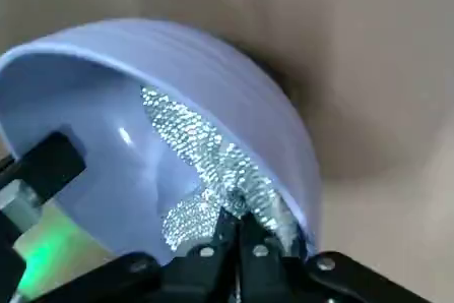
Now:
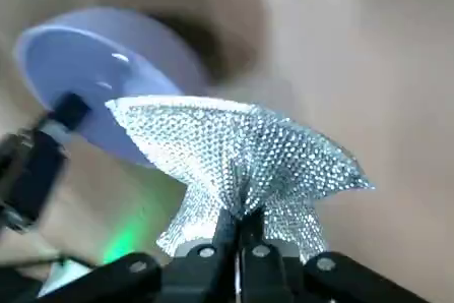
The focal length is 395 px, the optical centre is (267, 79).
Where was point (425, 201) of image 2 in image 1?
out of view
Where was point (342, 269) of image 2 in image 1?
on the gripper
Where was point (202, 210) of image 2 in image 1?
moved
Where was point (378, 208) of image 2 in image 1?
out of view
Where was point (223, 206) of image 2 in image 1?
moved
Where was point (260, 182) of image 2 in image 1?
moved
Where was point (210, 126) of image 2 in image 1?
moved
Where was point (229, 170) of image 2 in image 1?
moved
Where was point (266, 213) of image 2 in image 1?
moved
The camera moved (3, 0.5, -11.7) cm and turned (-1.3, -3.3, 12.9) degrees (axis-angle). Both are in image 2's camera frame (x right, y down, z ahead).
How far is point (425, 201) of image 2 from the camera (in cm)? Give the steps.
In image 1: out of view, so can't triangulate
Depth by eye ≈ 32.1 cm
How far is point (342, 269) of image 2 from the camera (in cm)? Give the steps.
In image 1: it moves with the camera, so can't triangulate
Depth by eye ≈ 9.8 cm
